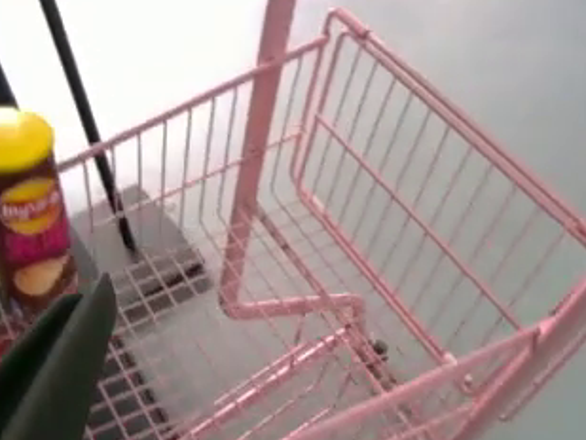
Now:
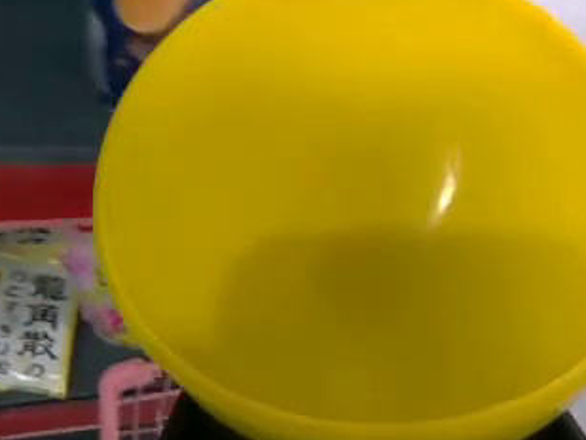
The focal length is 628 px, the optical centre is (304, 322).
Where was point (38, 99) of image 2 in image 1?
out of view
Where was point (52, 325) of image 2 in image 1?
out of view
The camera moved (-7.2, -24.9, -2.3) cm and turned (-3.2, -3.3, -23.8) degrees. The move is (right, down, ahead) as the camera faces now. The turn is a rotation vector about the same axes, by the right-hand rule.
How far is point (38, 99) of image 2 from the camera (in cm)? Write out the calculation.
Match in image 1: out of view, so can't triangulate
Estimated depth ≈ 39.0 cm
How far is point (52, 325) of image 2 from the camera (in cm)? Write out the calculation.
Match in image 1: out of view, so can't triangulate
Estimated depth ≈ 72.7 cm
